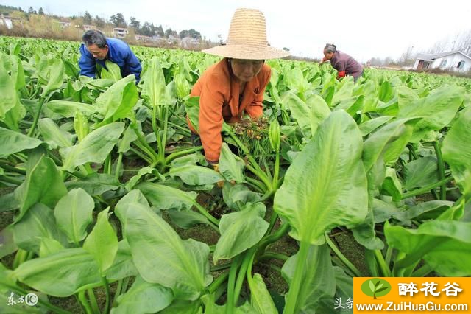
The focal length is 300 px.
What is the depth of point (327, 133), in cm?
71.8
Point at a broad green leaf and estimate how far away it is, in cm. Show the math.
Location: (325, 181)
Edge pixels: (303, 240), (349, 115)
Apparent span = √((349 - 303)² + (240 - 115)²) = 133 px
Real span ≈ 31.8 cm
Depth = focal length × real span / apparent span = 300 × 31.8 / 133 = 71.7 cm
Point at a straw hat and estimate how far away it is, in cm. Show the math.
Location: (247, 38)
Edge pixels: (203, 50), (288, 52)
Apparent span = √((288 - 203)² + (52 - 50)²) = 85 px
Real span ≈ 35.7 cm
Depth = focal length × real span / apparent span = 300 × 35.7 / 85 = 126.0 cm
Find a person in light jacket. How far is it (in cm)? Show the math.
Location: (234, 79)
Edge pixels: (206, 159), (260, 12)
Apparent span = √((260 - 206)² + (159 - 12)²) = 157 px
Real span ≈ 75.1 cm
Depth = focal length × real span / apparent span = 300 × 75.1 / 157 = 143.5 cm
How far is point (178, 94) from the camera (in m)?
1.904
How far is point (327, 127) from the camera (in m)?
0.721
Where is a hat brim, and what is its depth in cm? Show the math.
Location: (247, 52)
Edge pixels: (202, 50), (289, 54)
Apparent span = √((289 - 202)² + (54 - 50)²) = 87 px
Real span ≈ 35.8 cm
Depth = focal length × real span / apparent span = 300 × 35.8 / 87 = 123.4 cm
